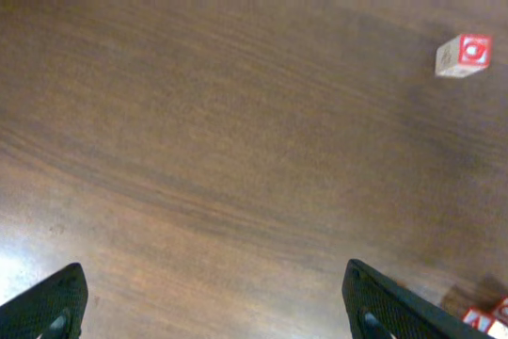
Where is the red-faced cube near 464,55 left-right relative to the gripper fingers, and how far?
24.0 cm to the right
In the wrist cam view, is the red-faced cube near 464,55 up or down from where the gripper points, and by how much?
4.3 cm up
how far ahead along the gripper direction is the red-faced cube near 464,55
approximately 24.3 cm
